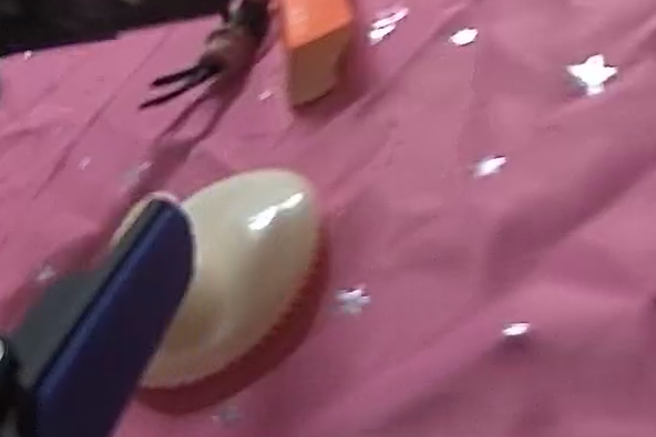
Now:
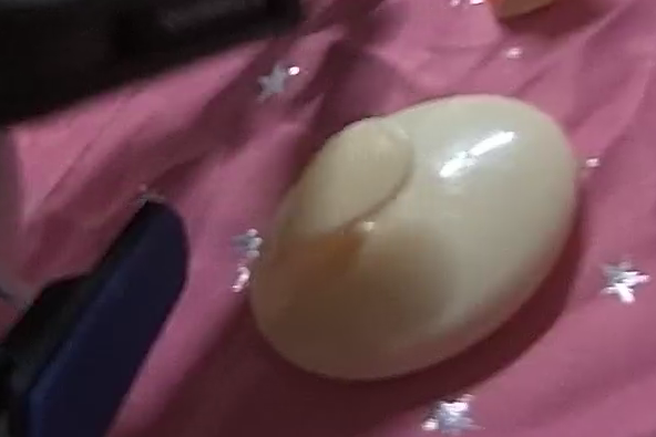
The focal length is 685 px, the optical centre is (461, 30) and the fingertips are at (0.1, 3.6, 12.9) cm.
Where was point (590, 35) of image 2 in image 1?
[355, 111]
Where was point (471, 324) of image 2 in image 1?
[237, 342]
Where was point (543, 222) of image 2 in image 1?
[294, 263]
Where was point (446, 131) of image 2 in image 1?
[226, 201]
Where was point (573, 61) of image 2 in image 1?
[339, 134]
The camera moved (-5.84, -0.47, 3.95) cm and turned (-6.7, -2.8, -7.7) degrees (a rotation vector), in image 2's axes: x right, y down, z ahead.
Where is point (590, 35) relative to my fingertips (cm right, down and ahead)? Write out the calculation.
In image 1: (355, 111)
Lens distortion: small
With the camera's turn undone = (355, 111) rotated by (6.7, 2.8, 7.7) degrees = (385, 18)
Parallax in x = 385 − 590 = -205 px
Pixels from centre = 385 − 461 = -76 px
Depth = (focal length × move right − pixels from centre × move ahead) / parallax = (685 × (-5.84) − (-76) × 3.95) / (-205) = (-4000.4 − (-300.2)) / (-205) = -3700.2 / (-205) = 18.0 cm
Right of the camera = (x − centre x) × depth / focal length = (590 − 461) × 18.0 / 685 = 3.4 cm
Down from the camera = (y − centre y) × depth / focal length = (35 − 30) × 18.0 / 685 = 0.1 cm
From the fingertips = (right, down, depth) − fingertips = (3.4, 0.1, 18.0) − (0.1, 3.6, 12.9) = (3.3, -3.5, 5.1) cm
If I closed now, would that point be between the fingertips? no
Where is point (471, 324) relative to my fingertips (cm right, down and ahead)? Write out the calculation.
In image 1: (237, 342)
Lens distortion: too large to triangulate
Depth ≈ 12.1 cm
Right of the camera ≈ 0.2 cm
Down from the camera ≈ 5.6 cm
From the fingertips = (right, down, depth) − fingertips = (0.2, 5.6, 12.1) − (0.1, 3.6, 12.9) = (0.1, 2.0, -0.8) cm
If I closed now, would that point be between the fingertips? maybe
